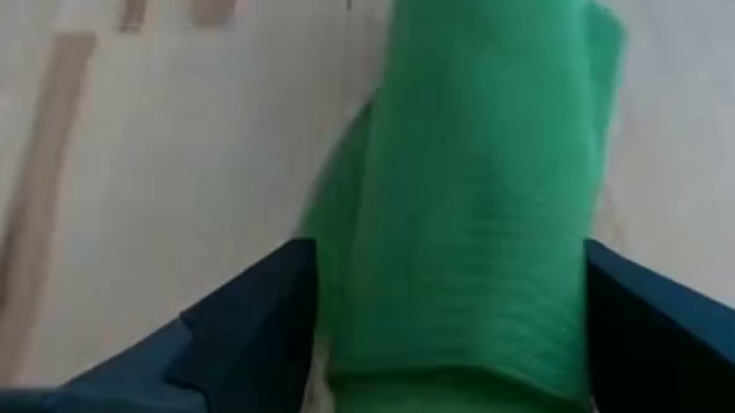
Prompt: Please say distance from gripper finger tip until the thick green roll at (448, 216).
Response: 0.9 inches

